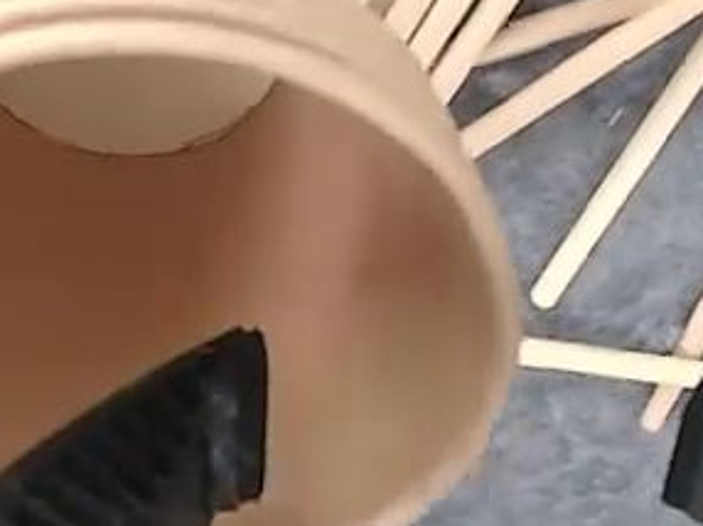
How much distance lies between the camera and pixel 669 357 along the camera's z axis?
230mm

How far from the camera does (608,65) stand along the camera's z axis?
196mm

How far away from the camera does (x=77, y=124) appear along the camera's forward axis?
0.198 m

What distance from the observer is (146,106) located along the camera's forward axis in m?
0.197

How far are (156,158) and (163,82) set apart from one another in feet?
0.053

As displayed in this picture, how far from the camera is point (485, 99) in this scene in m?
0.206

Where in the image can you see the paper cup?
(89, 212)

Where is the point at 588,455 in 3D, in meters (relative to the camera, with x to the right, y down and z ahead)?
(0.053, 0.043, 0.250)

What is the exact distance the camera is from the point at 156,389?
0.117m

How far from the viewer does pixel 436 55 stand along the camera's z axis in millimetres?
193

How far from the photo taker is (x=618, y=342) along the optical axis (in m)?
0.235

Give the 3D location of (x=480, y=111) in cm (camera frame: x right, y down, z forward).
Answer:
(2.4, -2.8, 20.7)

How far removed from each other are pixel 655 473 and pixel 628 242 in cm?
6.0
